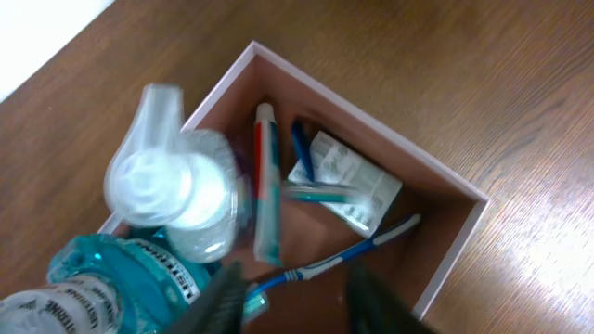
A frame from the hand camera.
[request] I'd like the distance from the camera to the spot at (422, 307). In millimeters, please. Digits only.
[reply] 182
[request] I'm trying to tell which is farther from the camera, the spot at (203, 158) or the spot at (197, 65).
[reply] spot at (197, 65)
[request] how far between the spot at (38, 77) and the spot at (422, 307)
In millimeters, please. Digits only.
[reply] 410
